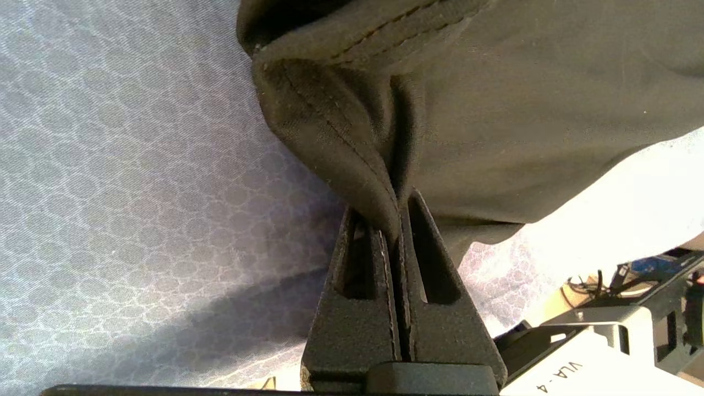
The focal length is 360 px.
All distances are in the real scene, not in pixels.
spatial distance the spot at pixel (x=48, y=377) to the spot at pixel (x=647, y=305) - 561 millimetres.
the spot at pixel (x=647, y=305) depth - 433 millimetres.
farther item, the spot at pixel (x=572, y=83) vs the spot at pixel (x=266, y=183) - The spot at pixel (x=572, y=83).
